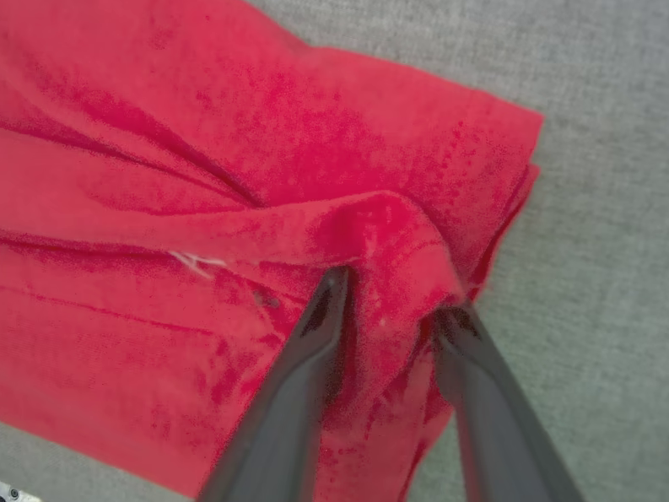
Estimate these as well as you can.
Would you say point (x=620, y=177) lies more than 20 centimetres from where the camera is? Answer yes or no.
No.
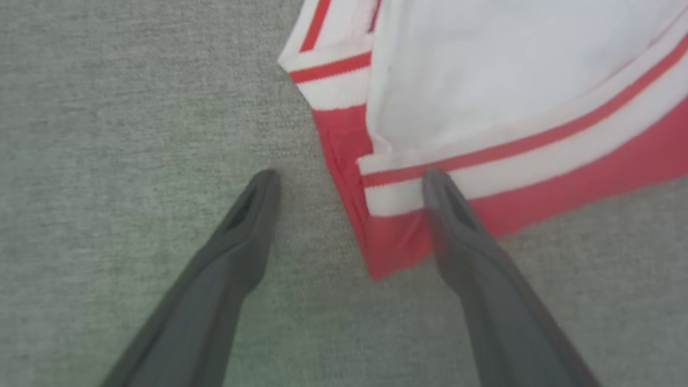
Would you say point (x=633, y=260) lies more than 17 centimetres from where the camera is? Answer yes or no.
No.
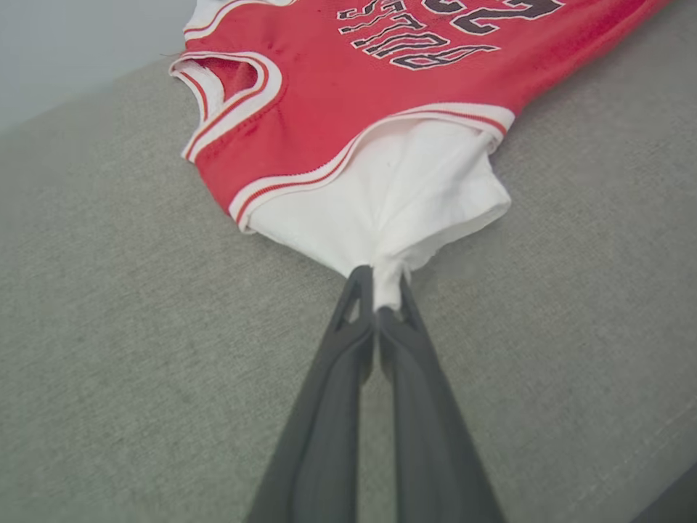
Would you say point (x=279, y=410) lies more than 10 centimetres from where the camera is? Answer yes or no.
Yes.
